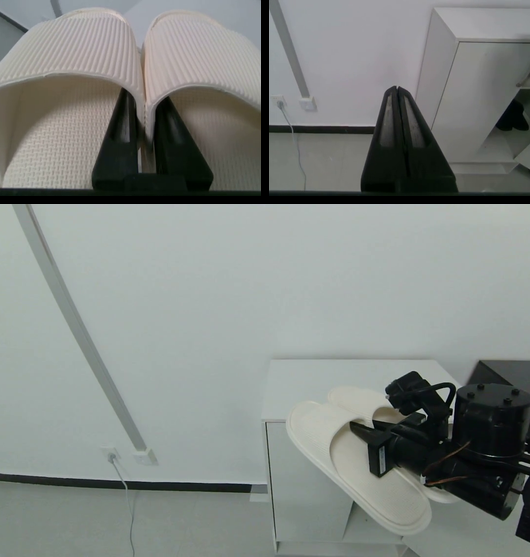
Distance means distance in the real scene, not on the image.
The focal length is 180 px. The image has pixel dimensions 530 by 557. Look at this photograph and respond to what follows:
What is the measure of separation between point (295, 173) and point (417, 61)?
820mm

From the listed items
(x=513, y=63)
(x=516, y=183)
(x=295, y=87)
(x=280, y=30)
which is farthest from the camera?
(x=516, y=183)

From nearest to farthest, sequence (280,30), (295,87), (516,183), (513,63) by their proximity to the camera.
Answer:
(513,63) < (280,30) < (295,87) < (516,183)

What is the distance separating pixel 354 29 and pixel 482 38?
43.3cm

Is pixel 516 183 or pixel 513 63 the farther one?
pixel 516 183

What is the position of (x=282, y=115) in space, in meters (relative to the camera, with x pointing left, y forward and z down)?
(0.642, 0.914, 0.097)

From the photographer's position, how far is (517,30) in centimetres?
47.8

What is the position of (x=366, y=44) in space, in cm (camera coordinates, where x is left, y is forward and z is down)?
(13.2, 68.9, -20.9)

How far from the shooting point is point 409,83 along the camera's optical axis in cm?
84.0

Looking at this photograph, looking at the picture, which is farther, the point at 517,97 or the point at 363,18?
the point at 517,97

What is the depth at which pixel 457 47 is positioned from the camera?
1.416 ft

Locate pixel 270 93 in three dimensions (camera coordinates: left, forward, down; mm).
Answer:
(629, 807, -23)

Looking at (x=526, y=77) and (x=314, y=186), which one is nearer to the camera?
(x=526, y=77)

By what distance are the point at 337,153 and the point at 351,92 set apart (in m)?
0.368

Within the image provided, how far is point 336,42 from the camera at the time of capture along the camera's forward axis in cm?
66.9

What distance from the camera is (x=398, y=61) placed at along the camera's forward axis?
75.3cm

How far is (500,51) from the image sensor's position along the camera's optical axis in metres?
0.456

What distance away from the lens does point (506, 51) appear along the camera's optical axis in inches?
18.10

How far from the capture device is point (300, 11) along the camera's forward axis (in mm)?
585

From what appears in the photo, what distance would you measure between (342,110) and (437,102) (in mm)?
555

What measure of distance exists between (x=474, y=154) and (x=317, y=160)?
2.578 ft

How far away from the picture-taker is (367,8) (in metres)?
0.604

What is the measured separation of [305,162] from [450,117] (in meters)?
0.786
